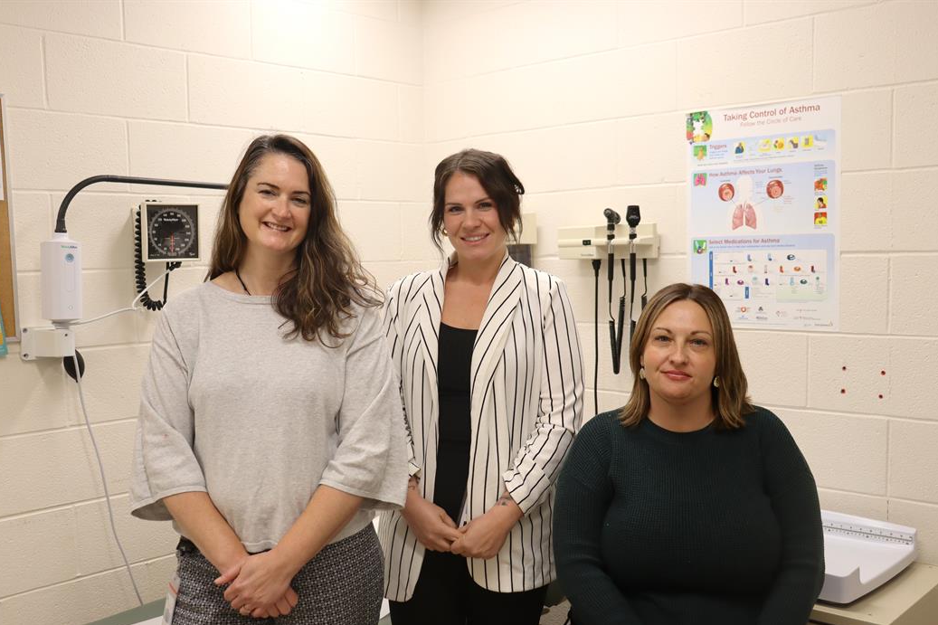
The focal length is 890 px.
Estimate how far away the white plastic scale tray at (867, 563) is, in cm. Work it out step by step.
Edges: (824, 557), (916, 557)
Actual size ≈ 23.6 cm
Size in the image = 916 − 824 = 92 px
Depth = focal length × actual size ÷ size in the image = 890 × 23.6 ÷ 92 = 228.3 cm
